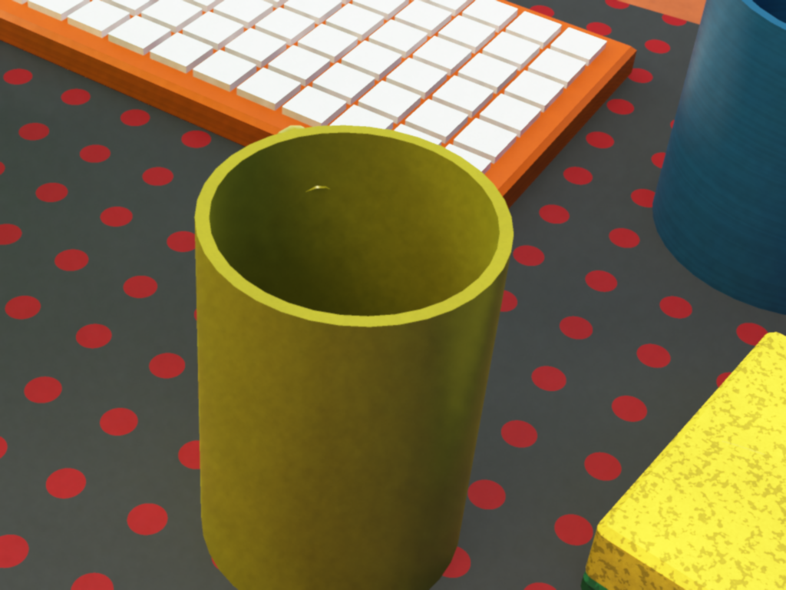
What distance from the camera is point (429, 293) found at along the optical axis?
1.102 feet

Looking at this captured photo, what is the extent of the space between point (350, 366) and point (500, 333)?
0.147m

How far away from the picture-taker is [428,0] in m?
0.526

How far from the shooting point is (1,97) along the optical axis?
0.484m

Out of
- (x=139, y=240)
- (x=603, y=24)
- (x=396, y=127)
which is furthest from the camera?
(x=603, y=24)

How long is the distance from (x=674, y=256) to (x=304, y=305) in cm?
15.4

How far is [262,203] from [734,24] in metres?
0.161

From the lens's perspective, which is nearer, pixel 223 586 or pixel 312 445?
pixel 312 445

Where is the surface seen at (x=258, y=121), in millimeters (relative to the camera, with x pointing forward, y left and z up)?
(463, 46, 59)

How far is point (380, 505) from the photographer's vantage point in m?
0.303

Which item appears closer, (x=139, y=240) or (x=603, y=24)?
(x=139, y=240)

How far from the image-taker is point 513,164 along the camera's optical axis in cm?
45.5

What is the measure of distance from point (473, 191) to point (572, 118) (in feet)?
0.611

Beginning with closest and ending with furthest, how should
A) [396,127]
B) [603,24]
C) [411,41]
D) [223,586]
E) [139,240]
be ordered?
[223,586]
[139,240]
[396,127]
[411,41]
[603,24]

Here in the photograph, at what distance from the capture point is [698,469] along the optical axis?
34.3cm

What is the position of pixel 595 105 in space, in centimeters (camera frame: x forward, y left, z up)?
(50.0, -7.5, 7.0)

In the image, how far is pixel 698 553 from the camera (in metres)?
0.323

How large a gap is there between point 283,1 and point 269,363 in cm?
27.4

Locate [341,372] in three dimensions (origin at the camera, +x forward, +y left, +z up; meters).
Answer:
(0.273, 0.010, -0.016)

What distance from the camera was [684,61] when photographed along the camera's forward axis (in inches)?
21.27

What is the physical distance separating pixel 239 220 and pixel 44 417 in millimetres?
100

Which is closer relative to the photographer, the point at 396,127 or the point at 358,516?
the point at 358,516

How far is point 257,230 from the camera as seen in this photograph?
32.0 centimetres
